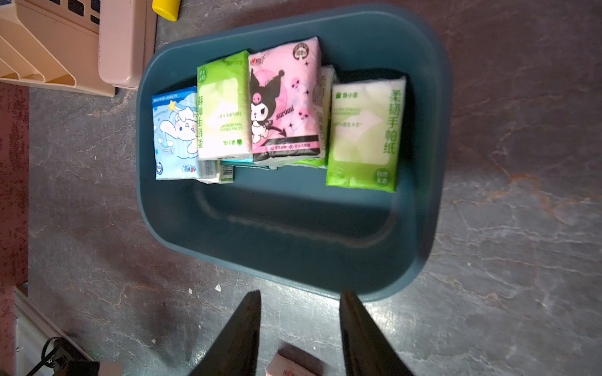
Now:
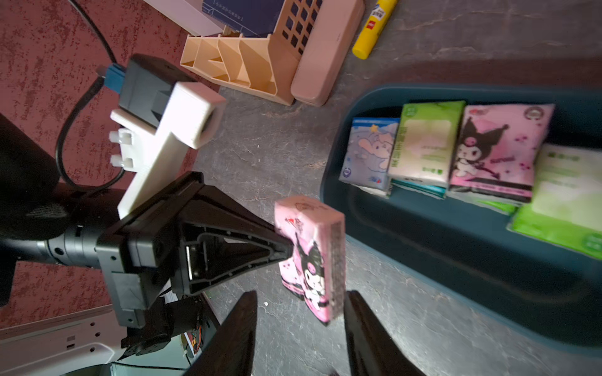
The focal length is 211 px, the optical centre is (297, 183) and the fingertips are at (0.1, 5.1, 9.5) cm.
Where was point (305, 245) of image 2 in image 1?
out of view
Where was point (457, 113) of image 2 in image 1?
[242, 67]
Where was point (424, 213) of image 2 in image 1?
[267, 188]
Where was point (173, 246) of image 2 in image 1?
out of view
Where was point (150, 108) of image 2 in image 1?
out of view
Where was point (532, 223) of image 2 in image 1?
[337, 173]
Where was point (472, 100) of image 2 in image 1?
[257, 48]
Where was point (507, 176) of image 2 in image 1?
[292, 130]
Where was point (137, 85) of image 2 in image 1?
out of view
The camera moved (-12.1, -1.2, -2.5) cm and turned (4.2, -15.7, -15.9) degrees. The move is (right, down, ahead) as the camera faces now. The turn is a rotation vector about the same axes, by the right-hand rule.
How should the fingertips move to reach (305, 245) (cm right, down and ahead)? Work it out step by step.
In image 1: out of view, so can't triangulate
Depth by eye ≈ 13.8 cm
Right of the camera ≈ 0.5 cm
Down from the camera ≈ 3.8 cm
From the fingertips = (right, down, depth) - fingertips = (0.5, 3.8, 13.8) - (0.1, 5.1, 9.5) = (0.4, -1.3, 4.3) cm
Between the fingers? no
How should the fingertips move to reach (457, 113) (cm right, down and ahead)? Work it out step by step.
In image 1: (242, 67)
Lens distortion: small
Corrected for the turn = (242, 67) rotated by (-4.2, 15.7, 15.9) degrees = (331, 85)
Shift in x = 331 - 457 = -126 px
Pixels from centre = 331 - 297 = 34 px
Depth = (focal length · move right - pixels from centre · move ahead) / shift = (211 · (-12.1) - 34 · (-2.5)) / (-126) = (-2553.1 - (-85)) / (-126) = -2468.1 / (-126) = 19.6 cm
Right of the camera ≈ 15.0 cm
Down from the camera ≈ -6.1 cm
From the fingertips = (right, down, depth) - fingertips = (15.0, -6.1, 19.6) - (0.1, 5.1, 9.5) = (14.9, -11.2, 10.1) cm
Between the fingers? no
